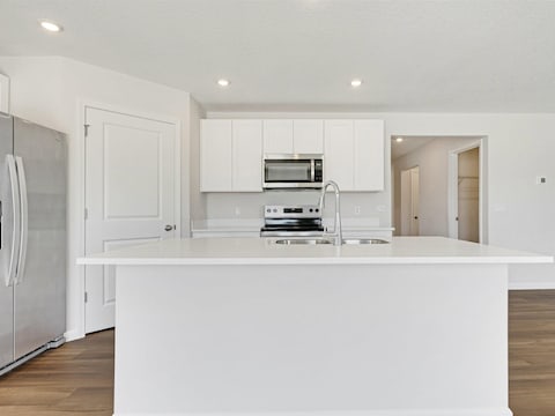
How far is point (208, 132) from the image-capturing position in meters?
4.09

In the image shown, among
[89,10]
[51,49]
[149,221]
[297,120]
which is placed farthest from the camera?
[297,120]

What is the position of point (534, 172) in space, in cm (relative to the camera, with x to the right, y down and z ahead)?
(318, -43, 432)

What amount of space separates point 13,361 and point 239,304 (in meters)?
1.63

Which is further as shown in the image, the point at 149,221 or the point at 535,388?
the point at 149,221

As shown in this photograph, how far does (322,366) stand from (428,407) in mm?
539

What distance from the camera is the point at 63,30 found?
8.21ft

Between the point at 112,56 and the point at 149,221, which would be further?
the point at 149,221

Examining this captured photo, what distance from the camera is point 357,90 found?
11.7ft

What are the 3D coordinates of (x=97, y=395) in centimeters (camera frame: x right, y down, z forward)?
(-98, 103, 205)

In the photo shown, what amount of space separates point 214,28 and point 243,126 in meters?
1.69

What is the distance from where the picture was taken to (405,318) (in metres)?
1.70

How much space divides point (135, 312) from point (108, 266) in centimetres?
162

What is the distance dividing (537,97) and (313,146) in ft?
7.86

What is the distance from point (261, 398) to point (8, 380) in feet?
5.33

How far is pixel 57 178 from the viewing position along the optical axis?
279 centimetres

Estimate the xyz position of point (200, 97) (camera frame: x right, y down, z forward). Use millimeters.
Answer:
(-803, -1162, 3870)

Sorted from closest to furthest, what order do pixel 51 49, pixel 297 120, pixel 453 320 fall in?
pixel 453 320 < pixel 51 49 < pixel 297 120

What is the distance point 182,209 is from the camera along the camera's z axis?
12.1 ft

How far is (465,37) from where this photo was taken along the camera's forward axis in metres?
2.43

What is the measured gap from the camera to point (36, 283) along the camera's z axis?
2547 millimetres

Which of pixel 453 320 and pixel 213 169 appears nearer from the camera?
pixel 453 320

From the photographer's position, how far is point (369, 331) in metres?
1.70
